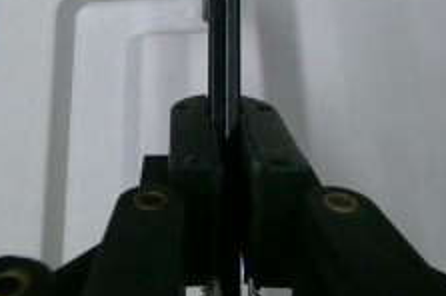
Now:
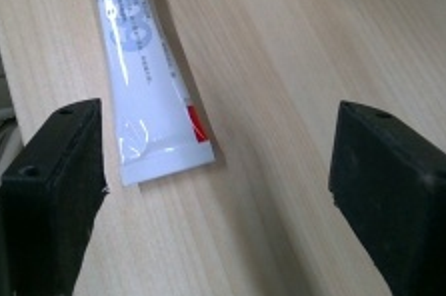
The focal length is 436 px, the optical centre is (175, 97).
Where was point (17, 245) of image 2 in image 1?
on the gripper
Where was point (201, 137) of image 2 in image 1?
out of view
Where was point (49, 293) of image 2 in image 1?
on the gripper
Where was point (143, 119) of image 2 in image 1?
out of view
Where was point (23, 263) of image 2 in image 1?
on the gripper
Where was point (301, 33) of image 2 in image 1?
out of view
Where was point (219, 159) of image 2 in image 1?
out of view
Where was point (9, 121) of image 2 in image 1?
out of view
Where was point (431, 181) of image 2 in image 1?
on the gripper
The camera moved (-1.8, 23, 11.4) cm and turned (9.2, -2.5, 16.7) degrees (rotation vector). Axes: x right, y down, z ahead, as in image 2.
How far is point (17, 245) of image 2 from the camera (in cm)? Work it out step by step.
In image 1: it moves with the camera, so can't triangulate
Estimated depth ~ 7.0 cm
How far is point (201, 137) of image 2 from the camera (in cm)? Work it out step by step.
In image 1: out of view, so can't triangulate
Estimated depth ~ 15.5 cm
